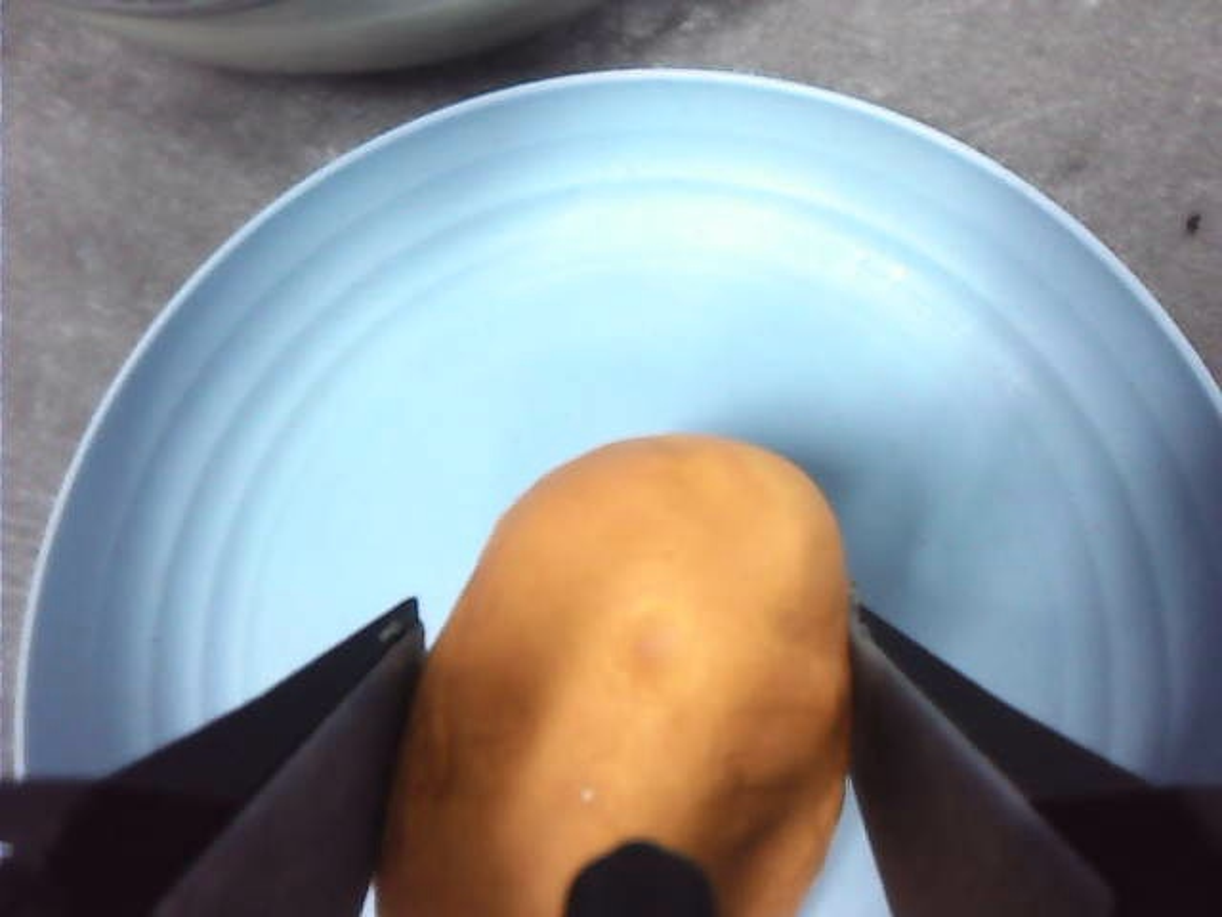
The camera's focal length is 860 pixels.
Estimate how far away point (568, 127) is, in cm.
16.3
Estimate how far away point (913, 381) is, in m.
0.157
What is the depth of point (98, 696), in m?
0.150
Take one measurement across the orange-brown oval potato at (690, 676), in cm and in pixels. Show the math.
Real size ≈ 5.4 cm
Edge pixels: (422, 676), (848, 676)
Size in the image = 848 − 422 = 426 px
